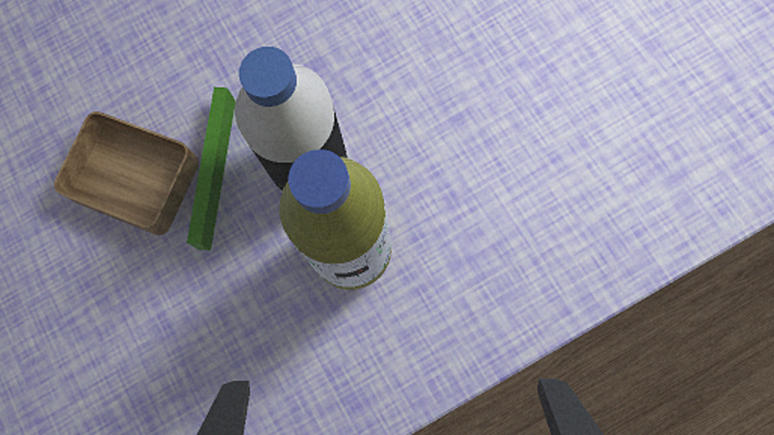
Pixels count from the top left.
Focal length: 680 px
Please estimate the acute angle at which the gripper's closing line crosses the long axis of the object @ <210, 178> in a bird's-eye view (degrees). Approx. 82 deg
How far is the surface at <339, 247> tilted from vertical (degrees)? Approx. 25 deg
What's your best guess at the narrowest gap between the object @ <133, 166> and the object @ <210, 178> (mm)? Approx. 11 mm
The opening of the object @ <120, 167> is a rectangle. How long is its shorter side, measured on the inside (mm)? Approx. 67 mm
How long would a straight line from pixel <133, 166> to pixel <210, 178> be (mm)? Approx. 76 mm
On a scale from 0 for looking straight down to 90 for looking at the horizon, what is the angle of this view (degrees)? Approx. 14 deg
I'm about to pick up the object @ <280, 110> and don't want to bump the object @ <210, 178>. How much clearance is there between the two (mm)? Approx. 37 mm
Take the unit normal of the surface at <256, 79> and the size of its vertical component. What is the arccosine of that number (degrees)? Approx. 0 deg
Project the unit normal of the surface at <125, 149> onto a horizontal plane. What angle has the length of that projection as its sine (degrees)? Approx. 0 deg
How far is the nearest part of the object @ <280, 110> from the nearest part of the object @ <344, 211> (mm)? Approx. 13 mm
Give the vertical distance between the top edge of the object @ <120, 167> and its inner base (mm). Approx. 25 mm
